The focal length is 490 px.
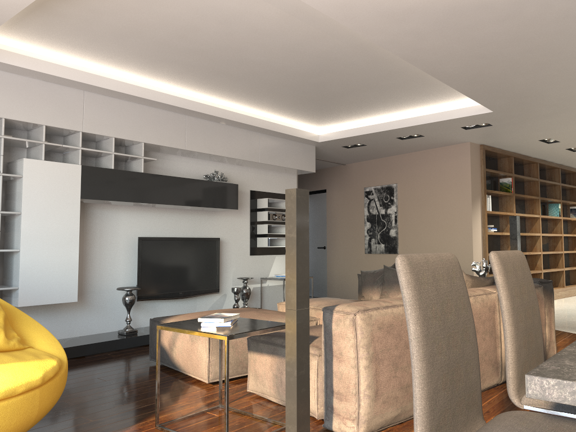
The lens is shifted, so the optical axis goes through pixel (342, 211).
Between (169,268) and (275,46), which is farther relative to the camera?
(169,268)

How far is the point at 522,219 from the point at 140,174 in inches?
252

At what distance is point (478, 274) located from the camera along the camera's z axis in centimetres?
520

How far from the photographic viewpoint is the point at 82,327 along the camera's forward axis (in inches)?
196

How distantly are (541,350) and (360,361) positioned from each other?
89 centimetres

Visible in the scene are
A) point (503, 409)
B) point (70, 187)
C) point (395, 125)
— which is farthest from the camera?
point (395, 125)

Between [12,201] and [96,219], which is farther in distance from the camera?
[96,219]

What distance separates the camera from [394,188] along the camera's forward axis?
8.24 metres

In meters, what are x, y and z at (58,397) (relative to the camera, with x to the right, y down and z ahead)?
(-1.52, 1.00, 2.65)

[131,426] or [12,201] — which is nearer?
[131,426]

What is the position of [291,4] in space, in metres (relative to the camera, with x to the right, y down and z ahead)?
(-0.36, -1.45, 3.49)

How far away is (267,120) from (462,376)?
5.52 meters

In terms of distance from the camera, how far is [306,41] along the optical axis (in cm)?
411

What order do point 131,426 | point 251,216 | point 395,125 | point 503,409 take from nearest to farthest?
point 131,426 < point 503,409 < point 395,125 < point 251,216

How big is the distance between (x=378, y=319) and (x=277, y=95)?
361 centimetres

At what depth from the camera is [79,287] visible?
4.98m

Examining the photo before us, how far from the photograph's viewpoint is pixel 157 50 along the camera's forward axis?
4267mm

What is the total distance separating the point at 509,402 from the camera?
10.2ft

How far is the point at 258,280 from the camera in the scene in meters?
6.91

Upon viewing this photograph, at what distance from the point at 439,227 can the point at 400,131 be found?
5.89 feet

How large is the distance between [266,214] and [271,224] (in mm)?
355

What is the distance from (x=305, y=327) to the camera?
2386 mm

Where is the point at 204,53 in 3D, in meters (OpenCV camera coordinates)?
(-1.21, -1.38, 4.35)
